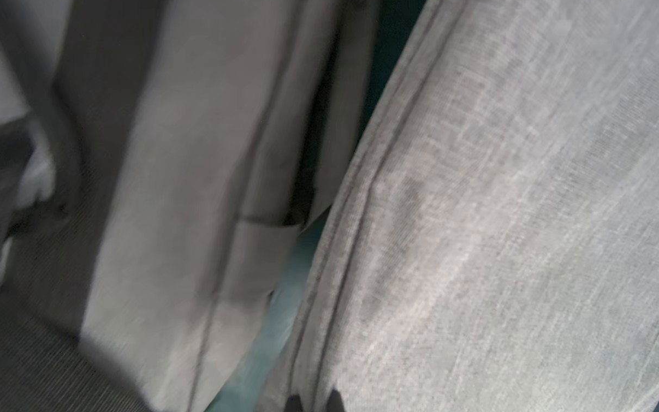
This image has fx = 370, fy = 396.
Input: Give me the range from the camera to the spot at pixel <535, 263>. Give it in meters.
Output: ~0.128 m
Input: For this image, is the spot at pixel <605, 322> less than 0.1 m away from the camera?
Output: nope
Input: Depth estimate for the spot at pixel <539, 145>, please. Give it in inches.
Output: ~3.8 in
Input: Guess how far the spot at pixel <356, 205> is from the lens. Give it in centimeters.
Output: ~9.3 cm
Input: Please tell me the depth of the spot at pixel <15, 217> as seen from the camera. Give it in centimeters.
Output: ~12.7 cm
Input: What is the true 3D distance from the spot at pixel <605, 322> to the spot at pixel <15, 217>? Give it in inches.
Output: ~9.9 in
